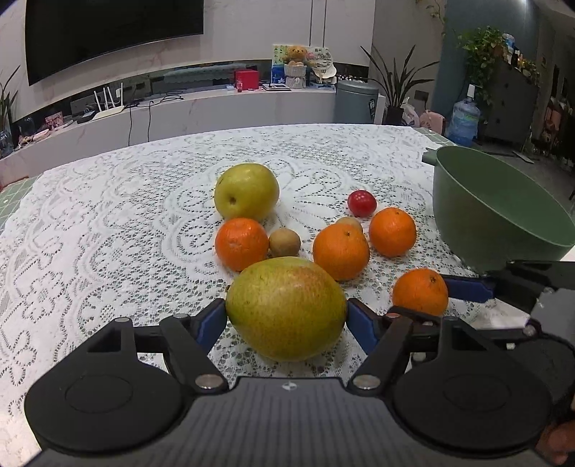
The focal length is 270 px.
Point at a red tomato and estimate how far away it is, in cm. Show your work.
Pixel: (362, 203)
Edge pixels: (362, 190), (362, 217)
Apparent size = 217 − 190 = 27 px
True size ≈ 2.9 cm
Depth = focal length × true size / apparent size = 270 × 2.9 / 27 = 29.0 cm
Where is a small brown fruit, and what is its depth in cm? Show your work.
Pixel: (284, 240)
Edge pixels: (269, 242), (300, 241)
Apparent size = √((300 − 269)² + (242 − 241)²) = 31 px
True size ≈ 2.6 cm
Depth = focal length × true size / apparent size = 270 × 2.6 / 31 = 22.6 cm
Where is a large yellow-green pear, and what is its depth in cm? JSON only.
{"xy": [248, 188], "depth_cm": 22.9}
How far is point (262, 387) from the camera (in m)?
0.057
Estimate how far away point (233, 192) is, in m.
0.228
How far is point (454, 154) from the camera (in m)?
0.275
